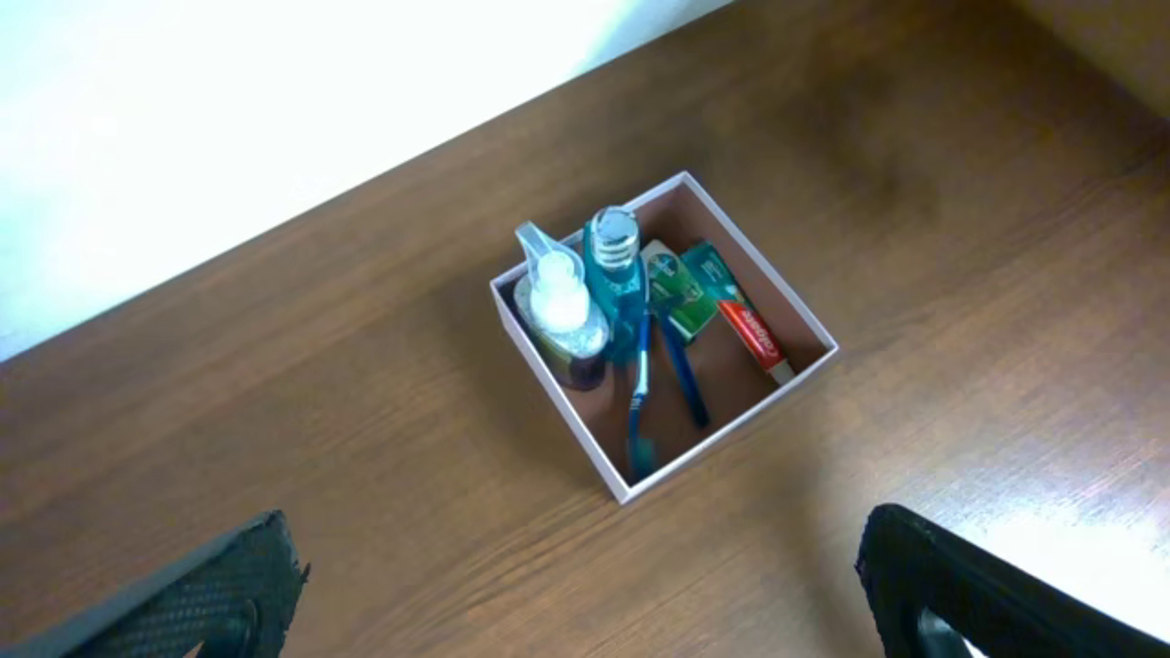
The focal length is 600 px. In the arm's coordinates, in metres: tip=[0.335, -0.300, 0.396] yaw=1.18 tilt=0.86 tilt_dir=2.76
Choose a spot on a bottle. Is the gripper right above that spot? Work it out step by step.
Bottle: pixel (562, 317)
Going straight down, the gripper lands at: (587, 576)
Gap right in the picture ≈ -0.019 m
Gap up in the picture ≈ 0.164 m
Picture right, in the arm's axes = (cos(yaw), sin(yaw)) = (cos(1.18), sin(1.18)) = (0.381, 0.925)
Picture up, in the arm's axes = (-sin(yaw), cos(yaw)) = (-0.925, 0.381)
Move = gap right · picture right + gap up · picture up = -0.019 · (0.381, 0.925) + 0.164 · (-0.925, 0.381) = (-0.159, 0.045) m
New position = tip + move = (0.335, -0.300) + (-0.159, 0.045) = (0.176, -0.255) m
Distance to move = √((-0.159)² + 0.045²) = 0.165 m
Lined up (within 0.02 m)? 0.165 ≥ 0.02, so no
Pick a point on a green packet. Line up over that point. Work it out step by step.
Green packet: pixel (677, 289)
Going straight down, the gripper lands at: (587, 576)
Gap right in the picture ≈ 0.077 m
Gap up in the picture ≈ 0.234 m
Picture right, in the arm's axes = (cos(yaw), sin(yaw)) = (cos(1.18), sin(1.18)) = (0.381, 0.925)
Picture up, in the arm's axes = (-sin(yaw), cos(yaw)) = (-0.925, 0.381)
Move = gap right · picture right + gap up · picture up = 0.077 · (0.381, 0.925) + 0.234 · (-0.925, 0.381) = (-0.187, 0.160) m
New position = tip + move = (0.335, -0.300) + (-0.187, 0.160) = (0.148, -0.140) m
Distance to move = √((-0.187)² + 0.160²) = 0.246 m
Lined up already (within 0.02 m)? 0.246 ≥ 0.02, so no
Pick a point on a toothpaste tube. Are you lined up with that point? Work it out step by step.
Toothpaste tube: pixel (704, 264)
Going straight down, the gripper lands at: (587, 576)
Gap right in the picture ≈ 0.100 m
Gap up in the picture ≈ 0.252 m
Picture right, in the arm's axes = (cos(yaw), sin(yaw)) = (cos(1.18), sin(1.18)) = (0.381, 0.925)
Picture up, in the arm's axes = (-sin(yaw), cos(yaw)) = (-0.925, 0.381)
Move = gap right · picture right + gap up · picture up = 0.100 · (0.381, 0.925) + 0.252 · (-0.925, 0.381) = (-0.195, 0.189) m
New position = tip + move = (0.335, -0.300) + (-0.195, 0.189) = (0.140, -0.111) m
Distance to move = √((-0.195)² + 0.189²) = 0.272 m
Lined up (within 0.02 m)? 0.272 ≥ 0.02, so no
